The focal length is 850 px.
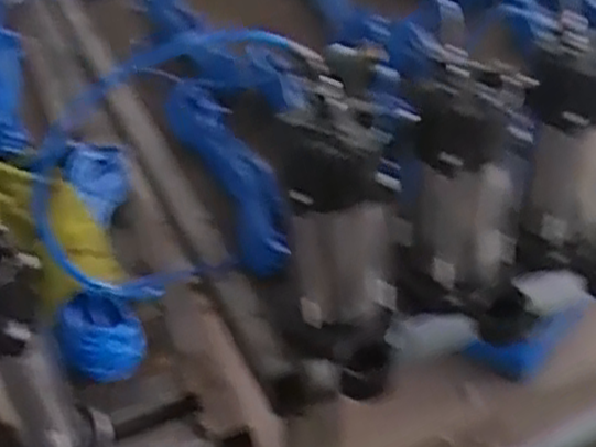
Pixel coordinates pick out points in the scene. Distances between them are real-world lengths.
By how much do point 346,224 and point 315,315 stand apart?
99 millimetres

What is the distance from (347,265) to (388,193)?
7.8 centimetres

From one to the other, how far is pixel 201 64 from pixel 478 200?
495mm

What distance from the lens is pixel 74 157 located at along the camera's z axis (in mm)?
1054

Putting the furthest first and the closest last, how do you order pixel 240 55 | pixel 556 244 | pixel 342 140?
1. pixel 240 55
2. pixel 556 244
3. pixel 342 140

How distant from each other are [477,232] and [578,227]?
12.7 cm

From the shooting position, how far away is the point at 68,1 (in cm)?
156.4

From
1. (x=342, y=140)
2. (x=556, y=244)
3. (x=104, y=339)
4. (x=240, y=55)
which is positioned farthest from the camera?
(x=240, y=55)

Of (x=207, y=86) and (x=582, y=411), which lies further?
(x=207, y=86)

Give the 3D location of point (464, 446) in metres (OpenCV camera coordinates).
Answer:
(0.141, 0.189, 0.709)

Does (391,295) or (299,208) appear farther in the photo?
(391,295)

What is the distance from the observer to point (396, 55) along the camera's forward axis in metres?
1.145

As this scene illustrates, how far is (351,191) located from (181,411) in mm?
258

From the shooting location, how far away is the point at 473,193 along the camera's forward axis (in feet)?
2.537

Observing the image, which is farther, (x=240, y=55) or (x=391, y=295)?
(x=240, y=55)

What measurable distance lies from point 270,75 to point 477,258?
1.269 ft

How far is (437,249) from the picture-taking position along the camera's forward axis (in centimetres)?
81.9

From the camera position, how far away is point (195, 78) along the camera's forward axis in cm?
112.9

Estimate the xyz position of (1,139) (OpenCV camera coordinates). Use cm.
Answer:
(-39.5, -11.2, 114.5)

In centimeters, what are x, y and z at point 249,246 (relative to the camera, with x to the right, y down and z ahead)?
(-5.1, 2.4, 88.9)

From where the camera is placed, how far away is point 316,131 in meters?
0.696

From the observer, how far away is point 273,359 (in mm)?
819

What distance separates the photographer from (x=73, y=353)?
2.514 feet
